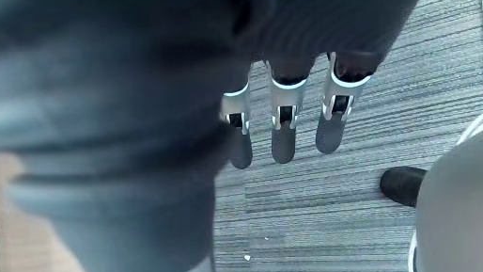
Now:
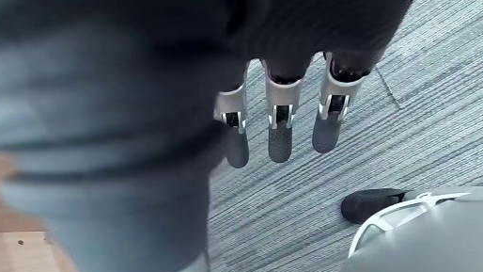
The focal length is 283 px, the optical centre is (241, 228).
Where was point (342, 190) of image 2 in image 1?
[390, 160]
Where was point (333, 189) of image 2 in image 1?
[380, 156]
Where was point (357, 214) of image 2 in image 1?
[396, 189]
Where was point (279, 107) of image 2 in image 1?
on the gripper
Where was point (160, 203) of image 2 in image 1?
on the gripper
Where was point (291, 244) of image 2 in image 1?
[316, 197]
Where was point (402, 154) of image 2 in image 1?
hidden
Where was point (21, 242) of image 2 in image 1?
hidden
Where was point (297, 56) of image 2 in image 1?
on the gripper
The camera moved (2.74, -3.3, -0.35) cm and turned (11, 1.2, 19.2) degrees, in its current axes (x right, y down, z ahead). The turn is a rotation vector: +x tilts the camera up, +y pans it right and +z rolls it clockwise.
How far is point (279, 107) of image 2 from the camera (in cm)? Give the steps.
Same point in image 1: it moves with the camera, so can't triangulate
Depth by eye ≈ 16.6 cm
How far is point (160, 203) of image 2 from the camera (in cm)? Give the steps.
Same point in image 1: it moves with the camera, so can't triangulate
Depth by eye ≈ 6.1 cm
